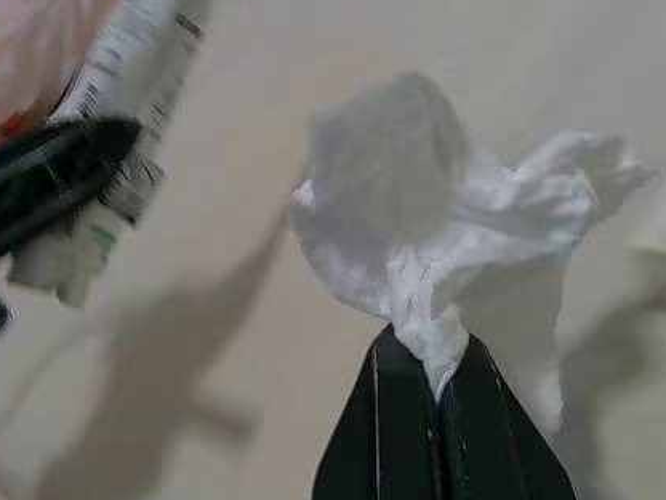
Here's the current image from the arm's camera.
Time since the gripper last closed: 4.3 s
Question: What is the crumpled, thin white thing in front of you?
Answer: A tissue

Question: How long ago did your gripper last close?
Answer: My gripper last closed 4.3 seconds ago.

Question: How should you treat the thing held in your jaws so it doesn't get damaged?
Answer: Gently, without tugging, as it tears easily

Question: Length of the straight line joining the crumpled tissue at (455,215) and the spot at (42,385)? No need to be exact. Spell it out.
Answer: ten inches

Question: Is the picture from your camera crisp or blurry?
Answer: It is rather blurry, with soft edges and smeared detail.

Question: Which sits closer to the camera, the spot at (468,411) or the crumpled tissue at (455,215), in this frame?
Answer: the spot at (468,411)

